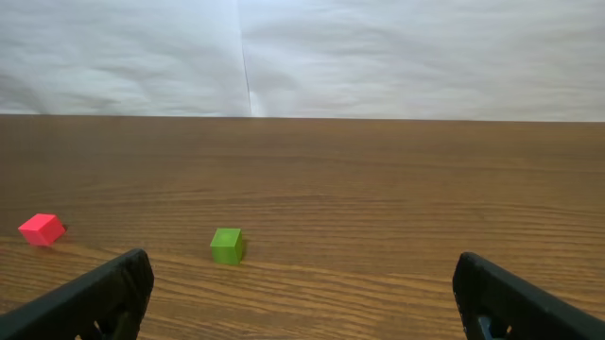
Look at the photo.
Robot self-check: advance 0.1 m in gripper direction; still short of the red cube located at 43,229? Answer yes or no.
Yes
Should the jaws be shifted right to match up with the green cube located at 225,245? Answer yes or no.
No
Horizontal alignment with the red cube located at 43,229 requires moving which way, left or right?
left
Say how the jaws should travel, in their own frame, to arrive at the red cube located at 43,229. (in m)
0.306 left, 0.155 down, 0.206 forward
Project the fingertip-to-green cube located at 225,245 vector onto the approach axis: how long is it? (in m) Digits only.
0.173
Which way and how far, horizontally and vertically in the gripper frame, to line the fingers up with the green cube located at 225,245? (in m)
0.082 left, 0.144 down
